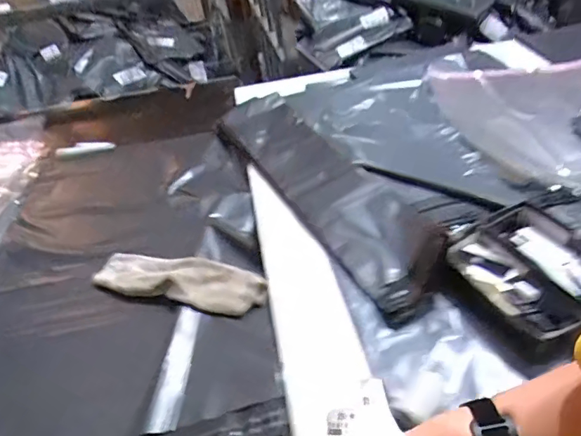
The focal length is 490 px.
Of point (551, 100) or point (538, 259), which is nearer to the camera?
point (538, 259)

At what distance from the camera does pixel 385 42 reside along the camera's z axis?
2148 millimetres

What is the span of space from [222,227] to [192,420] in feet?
1.31

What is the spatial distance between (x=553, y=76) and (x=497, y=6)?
0.61 m

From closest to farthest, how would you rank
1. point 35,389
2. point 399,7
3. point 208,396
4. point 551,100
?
point 208,396 → point 35,389 → point 551,100 → point 399,7

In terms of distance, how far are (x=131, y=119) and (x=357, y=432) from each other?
5.175ft

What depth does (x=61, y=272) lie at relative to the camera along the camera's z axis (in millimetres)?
1050

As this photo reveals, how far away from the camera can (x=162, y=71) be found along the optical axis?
9.063 feet

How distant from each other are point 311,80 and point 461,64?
425 millimetres

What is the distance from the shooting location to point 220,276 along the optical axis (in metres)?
0.90

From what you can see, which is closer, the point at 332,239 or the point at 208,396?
the point at 208,396

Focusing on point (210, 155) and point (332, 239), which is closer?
point (332, 239)

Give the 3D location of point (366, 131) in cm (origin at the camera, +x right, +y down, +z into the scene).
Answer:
(18.4, -20.8, 116.7)

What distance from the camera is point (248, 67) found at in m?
2.67

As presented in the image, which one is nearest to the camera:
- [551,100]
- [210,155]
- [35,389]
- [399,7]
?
[35,389]

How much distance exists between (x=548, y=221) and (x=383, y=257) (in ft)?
0.96

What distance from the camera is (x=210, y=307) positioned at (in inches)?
34.60

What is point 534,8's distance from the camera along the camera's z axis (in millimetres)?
1692

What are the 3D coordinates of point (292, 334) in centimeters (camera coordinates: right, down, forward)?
(0.4, 18.8, 79.1)

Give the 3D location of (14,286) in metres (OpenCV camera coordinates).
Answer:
(-0.559, 0.139, 1.039)

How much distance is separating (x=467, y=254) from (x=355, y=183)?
12.28 inches

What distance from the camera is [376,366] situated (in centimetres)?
72.4

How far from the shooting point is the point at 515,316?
0.71 metres
